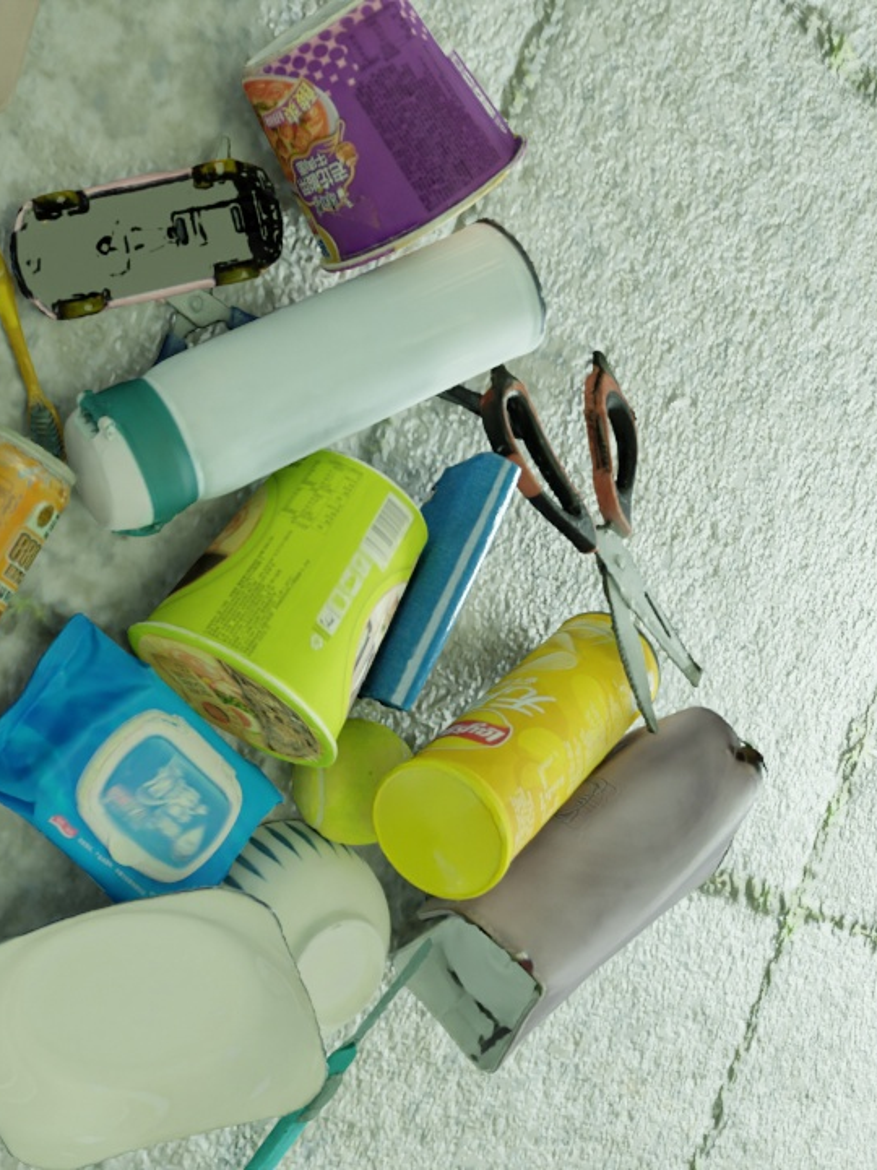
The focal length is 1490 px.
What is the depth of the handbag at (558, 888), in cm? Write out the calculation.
Edges: (432, 1014), (738, 735)
Real span ≈ 22.8 cm
Span in pixels = √((738 - 432)² + (1014 - 735)²) = 414 px
Depth = focal length · real span / span in pixels = 1490 · 22.8 / 414 = 82.1 cm
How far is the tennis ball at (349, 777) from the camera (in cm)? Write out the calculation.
Edges: (373, 721), (324, 837)
Real span ≈ 6.5 cm
Span in pixels = √((373 - 324)² + (837 - 721)²) = 126 px
Depth = focal length · real span / span in pixels = 1490 · 6.5 / 126 = 76.9 cm
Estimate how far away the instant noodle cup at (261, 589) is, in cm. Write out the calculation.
Edges: (407, 496), (206, 720)
Real span ≈ 14.2 cm
Span in pixels = √((407 - 206)² + (720 - 496)²) = 301 px
Depth = focal length · real span / span in pixels = 1490 · 14.2 / 301 = 70.3 cm
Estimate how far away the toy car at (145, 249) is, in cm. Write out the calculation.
Edges: (11, 266), (282, 212)
Real span ≈ 12.0 cm
Span in pixels = √((282 - 11)² + (266 - 212)²) = 276 px
Depth = focal length · real span / span in pixels = 1490 · 12.0 / 276 = 64.8 cm
